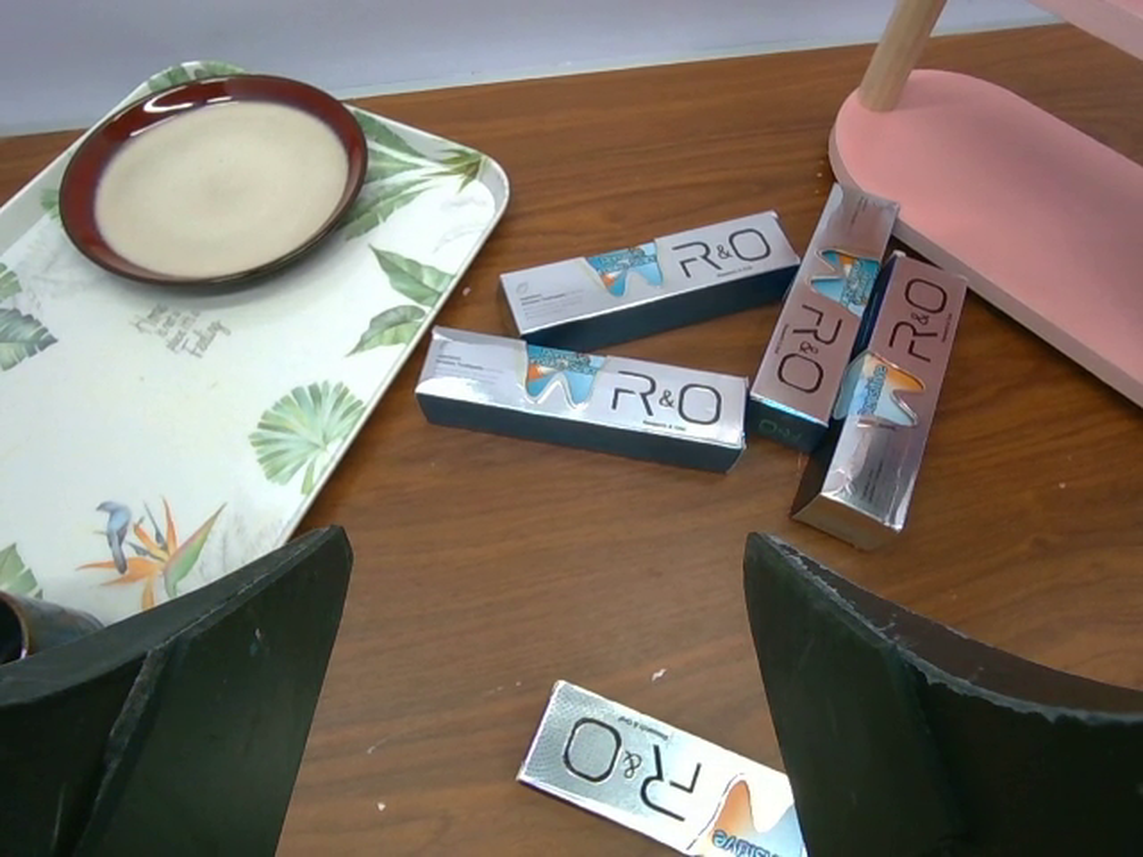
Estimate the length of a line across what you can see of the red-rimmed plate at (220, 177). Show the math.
Actual size ≈ 20.0 cm
Opposite edges: (61, 212), (364, 151)
Apparent size = sqrt((364 - 61)^2 + (212 - 151)^2) = 309 px
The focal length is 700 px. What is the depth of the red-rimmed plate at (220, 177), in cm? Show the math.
Depth = focal length * actual size / apparent size = 700 * 20.0 / 309 = 45.3 cm
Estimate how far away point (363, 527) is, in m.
0.395
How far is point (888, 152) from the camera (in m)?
0.505
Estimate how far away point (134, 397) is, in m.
0.418
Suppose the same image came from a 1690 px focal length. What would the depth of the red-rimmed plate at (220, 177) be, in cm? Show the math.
Depth = focal length * actual size / apparent size = 1690 * 20.0 / 309 = 109.4 cm
